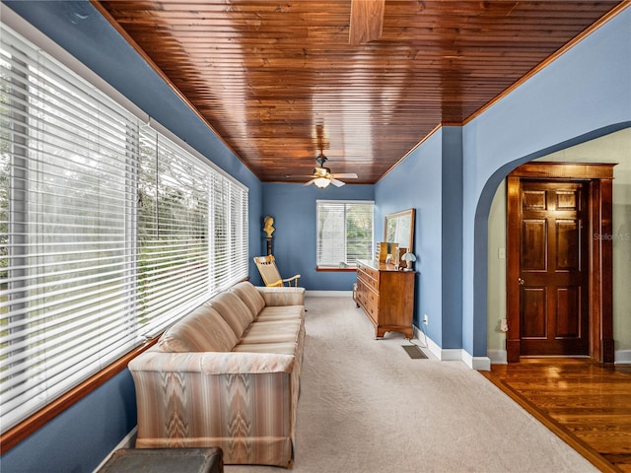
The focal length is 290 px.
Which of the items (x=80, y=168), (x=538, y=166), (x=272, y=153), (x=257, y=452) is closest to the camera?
(x=80, y=168)

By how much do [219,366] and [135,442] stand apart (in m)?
0.80

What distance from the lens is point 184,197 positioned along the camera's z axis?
265cm

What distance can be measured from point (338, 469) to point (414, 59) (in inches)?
107

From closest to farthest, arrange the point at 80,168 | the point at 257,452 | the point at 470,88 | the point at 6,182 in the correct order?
1. the point at 6,182
2. the point at 80,168
3. the point at 257,452
4. the point at 470,88

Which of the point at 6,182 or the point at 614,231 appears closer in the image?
the point at 6,182

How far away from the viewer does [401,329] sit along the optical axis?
387cm

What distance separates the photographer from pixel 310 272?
6.57 meters

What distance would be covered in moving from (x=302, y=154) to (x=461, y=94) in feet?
7.78

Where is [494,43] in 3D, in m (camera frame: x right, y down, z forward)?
(1.17, -1.26, 1.89)

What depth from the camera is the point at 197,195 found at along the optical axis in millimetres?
2965

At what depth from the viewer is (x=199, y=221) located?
3.05 m

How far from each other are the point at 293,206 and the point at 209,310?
170 inches

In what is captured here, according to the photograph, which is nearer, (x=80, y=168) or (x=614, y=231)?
(x=80, y=168)

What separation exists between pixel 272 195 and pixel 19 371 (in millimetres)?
5605

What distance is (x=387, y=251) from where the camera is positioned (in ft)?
15.7

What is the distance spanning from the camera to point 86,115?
1.48 meters

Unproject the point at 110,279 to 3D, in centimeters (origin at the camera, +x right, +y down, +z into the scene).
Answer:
(-119, 25, 168)

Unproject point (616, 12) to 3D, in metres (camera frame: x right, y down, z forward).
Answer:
(1.64, -1.22, 1.58)

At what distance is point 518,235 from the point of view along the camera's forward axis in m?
3.19

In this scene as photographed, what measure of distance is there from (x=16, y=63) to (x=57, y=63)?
0.56ft

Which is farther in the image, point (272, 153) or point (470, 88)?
point (272, 153)

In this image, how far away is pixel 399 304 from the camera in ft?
12.7
